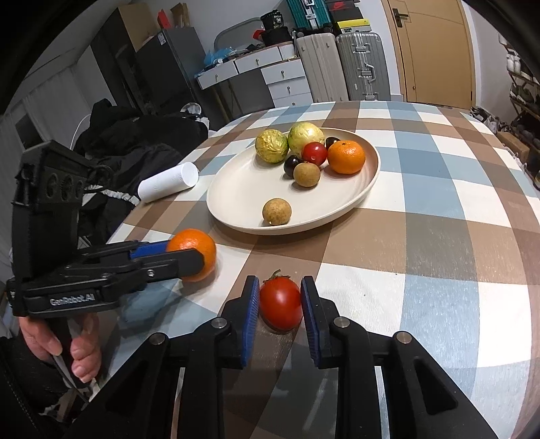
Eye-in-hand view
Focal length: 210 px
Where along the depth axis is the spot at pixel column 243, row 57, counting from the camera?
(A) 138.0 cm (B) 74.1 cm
A
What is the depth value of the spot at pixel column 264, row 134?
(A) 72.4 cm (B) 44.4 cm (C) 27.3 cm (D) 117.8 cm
C
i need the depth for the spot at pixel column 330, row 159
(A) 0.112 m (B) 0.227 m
B
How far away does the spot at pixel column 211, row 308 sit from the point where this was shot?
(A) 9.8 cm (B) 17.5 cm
B
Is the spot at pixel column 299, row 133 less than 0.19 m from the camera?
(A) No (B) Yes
A
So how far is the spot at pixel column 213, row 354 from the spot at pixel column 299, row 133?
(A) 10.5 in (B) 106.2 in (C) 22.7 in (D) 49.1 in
A
